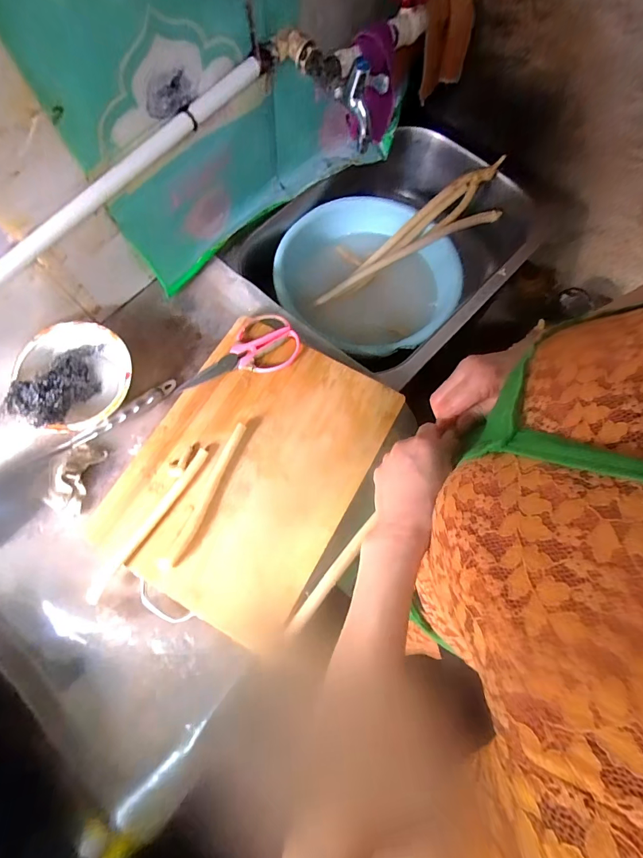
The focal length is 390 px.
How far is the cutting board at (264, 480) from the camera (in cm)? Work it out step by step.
Opposite edges: (327, 355), (175, 603)
Actual span ≈ 39.5 cm
Apparent span = √((327 − 175)² + (603 − 355)²) = 291 px
Distance from the camera = focal length × actual span ÷ apparent span = 390 × 39.5 ÷ 291 = 52.9 cm
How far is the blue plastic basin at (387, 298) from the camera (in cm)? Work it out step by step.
Opposite edges: (273, 277), (464, 277)
Actual span ≈ 35.4 cm
Apparent span = 464 − 273 = 191 px
Distance from the camera = focal length × actual span ÷ apparent span = 390 × 35.4 ÷ 191 = 72.3 cm
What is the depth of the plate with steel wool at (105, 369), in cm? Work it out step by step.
Opposite edges: (11, 376), (132, 376)
Actual span ≈ 17.1 cm
Apparent span = 132 − 11 = 121 px
Distance from the camera = focal length × actual span ÷ apparent span = 390 × 17.1 ÷ 121 = 55.1 cm
